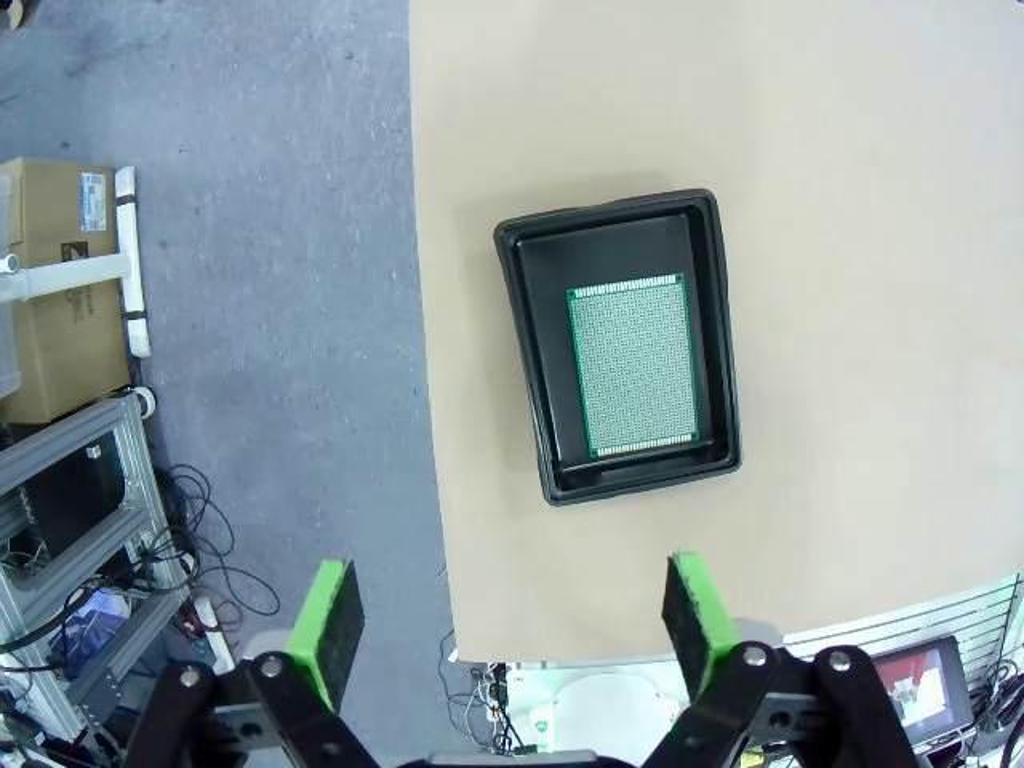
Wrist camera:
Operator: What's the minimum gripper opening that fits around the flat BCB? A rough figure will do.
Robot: 8 centimeters.
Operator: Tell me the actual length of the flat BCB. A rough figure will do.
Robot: 12 centimeters.
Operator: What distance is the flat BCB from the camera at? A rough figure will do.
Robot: 39 centimeters.
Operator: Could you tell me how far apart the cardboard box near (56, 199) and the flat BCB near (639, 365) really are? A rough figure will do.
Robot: 134 centimeters.
